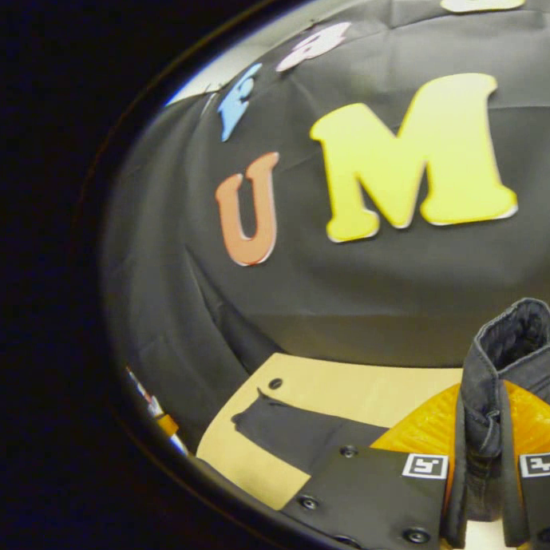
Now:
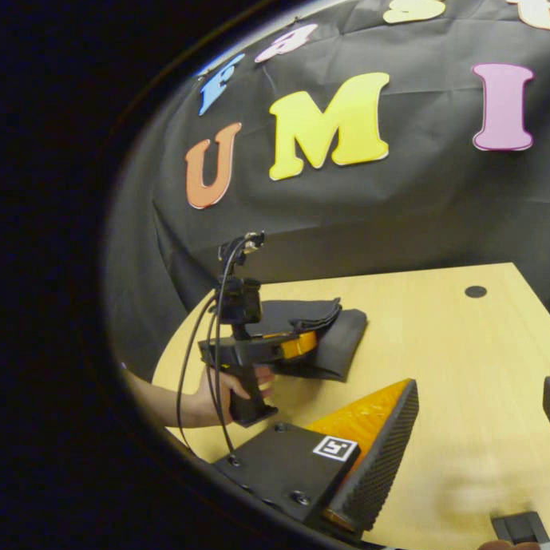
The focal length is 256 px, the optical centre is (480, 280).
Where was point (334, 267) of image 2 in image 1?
[439, 358]
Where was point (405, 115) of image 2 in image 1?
[532, 144]
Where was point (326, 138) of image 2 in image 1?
[408, 179]
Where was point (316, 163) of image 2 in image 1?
[398, 220]
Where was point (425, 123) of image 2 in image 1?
out of view
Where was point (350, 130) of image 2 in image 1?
[447, 166]
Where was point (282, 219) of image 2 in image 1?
[357, 297]
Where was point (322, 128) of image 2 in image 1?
[400, 161]
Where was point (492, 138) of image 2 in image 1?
out of view
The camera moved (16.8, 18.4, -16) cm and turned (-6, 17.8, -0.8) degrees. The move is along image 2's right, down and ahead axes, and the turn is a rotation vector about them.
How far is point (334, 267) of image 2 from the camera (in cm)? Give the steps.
Same point in image 1: (439, 358)
Lens distortion: too large to triangulate
Estimated depth ≈ 66.3 cm
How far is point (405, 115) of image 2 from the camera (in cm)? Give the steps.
Same point in image 1: (532, 144)
Lens distortion: too large to triangulate
Estimated depth ≈ 48.1 cm
